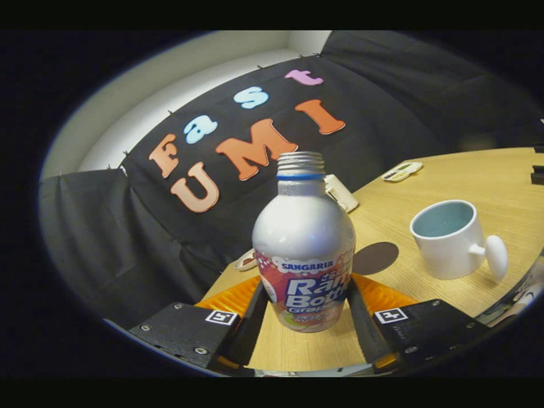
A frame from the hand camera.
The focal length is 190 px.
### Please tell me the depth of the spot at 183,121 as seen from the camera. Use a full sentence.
The distance between the lens and the spot at 183,121 is 33 in.

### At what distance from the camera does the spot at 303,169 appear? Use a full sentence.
Seen from the camera, the spot at 303,169 lies at a depth of 4 in.

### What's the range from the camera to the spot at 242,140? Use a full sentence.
The spot at 242,140 has a depth from the camera of 32 in.

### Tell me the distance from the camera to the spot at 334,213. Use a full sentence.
The picture puts the spot at 334,213 at a depth of 4 in.

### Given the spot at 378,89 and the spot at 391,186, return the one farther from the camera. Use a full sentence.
Seen from the camera, of the spot at 378,89 and the spot at 391,186 the further one is the spot at 378,89.

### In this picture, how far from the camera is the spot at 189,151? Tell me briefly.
The depth of the spot at 189,151 is 34 in.

